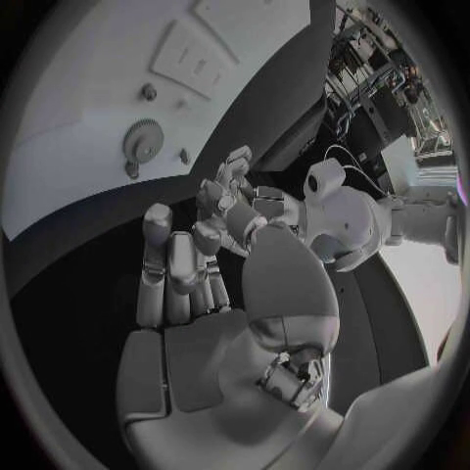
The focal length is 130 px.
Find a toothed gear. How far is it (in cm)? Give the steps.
Location: (145, 140)
Edge pixels: (143, 119), (143, 162)
Span in the image = 162 - 119 = 43 px
Real span ≈ 4.9 cm
Distance from the camera = focal length · real span / span in the image = 130 · 4.9 / 43 = 14.8 cm
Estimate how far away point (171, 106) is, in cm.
14.1
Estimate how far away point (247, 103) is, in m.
0.24
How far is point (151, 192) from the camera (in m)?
0.28
